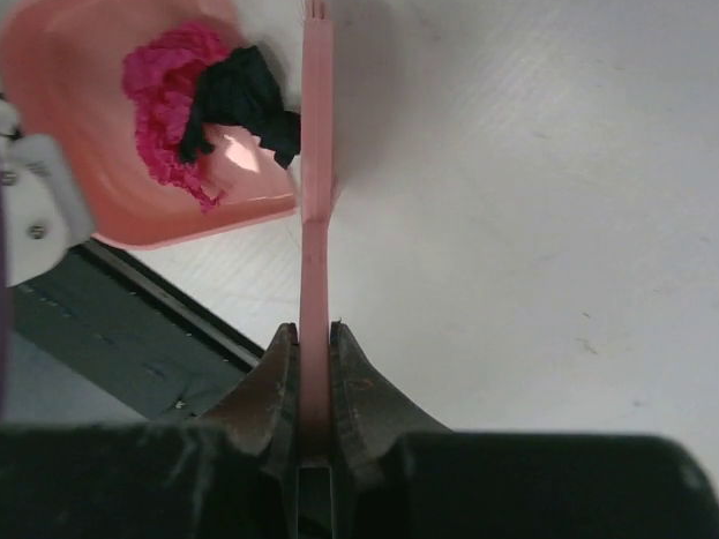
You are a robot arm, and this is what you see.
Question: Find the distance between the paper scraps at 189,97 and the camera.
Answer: Around 0.256 m.

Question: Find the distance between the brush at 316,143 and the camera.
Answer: Around 0.152 m.

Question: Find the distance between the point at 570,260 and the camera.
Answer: Around 0.288 m.

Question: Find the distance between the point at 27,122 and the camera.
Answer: Around 0.264 m.

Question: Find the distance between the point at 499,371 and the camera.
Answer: Around 0.343 m.

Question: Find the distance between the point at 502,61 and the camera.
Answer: Around 0.236 m.

